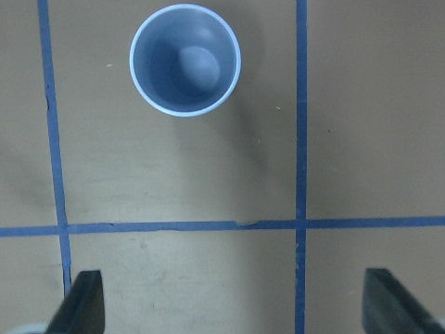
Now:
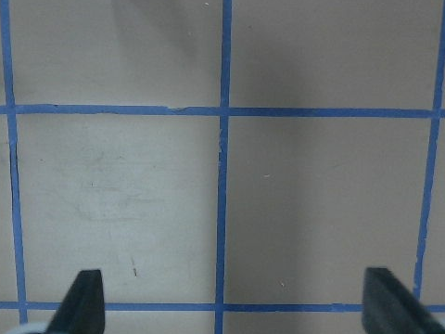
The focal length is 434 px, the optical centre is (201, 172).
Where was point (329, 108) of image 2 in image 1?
[422, 216]
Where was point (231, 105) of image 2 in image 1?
[308, 217]
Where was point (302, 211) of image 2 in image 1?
hidden
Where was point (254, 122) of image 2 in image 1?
[335, 234]
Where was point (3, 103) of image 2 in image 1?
[54, 223]
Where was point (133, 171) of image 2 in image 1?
[198, 291]
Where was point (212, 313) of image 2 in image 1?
out of view
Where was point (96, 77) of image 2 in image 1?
[156, 192]
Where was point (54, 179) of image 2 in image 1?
[112, 302]
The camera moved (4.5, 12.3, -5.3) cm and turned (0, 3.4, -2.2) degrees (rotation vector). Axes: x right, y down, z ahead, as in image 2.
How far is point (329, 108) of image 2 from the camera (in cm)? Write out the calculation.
Match in image 1: (422, 216)
Lens distortion: small
Without the rotation = (422, 216) rotated by (0, -3.4, 2.2) degrees = (389, 223)
Parallax in y = 223 − 108 = 115 px
Pixels from centre = 223 − 172 = 51 px
Depth = (focal length × move down − pixels from centre × move ahead) ÷ parallax = (434 × 12.3 − 51 × (-5.3)) ÷ 115 = (5338.2 − (-270.3)) ÷ 115 = 5608.5 ÷ 115 = 48.8 cm
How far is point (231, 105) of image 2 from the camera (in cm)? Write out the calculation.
Match in image 1: (308, 217)
Lens distortion: small
Without the rotation = (308, 217) rotated by (0, -3.4, 2.2) degrees = (279, 220)
Parallax in y = 220 − 105 = 115 px
Pixels from centre = 220 − 172 = 48 px
Depth = (focal length × move down − pixels from centre × move ahead) ÷ parallax = (434 × 12.3 − 48 × (-5.3)) ÷ 115 = (5338.2 − (-254.4)) ÷ 115 = 5592.6 ÷ 115 = 48.6 cm
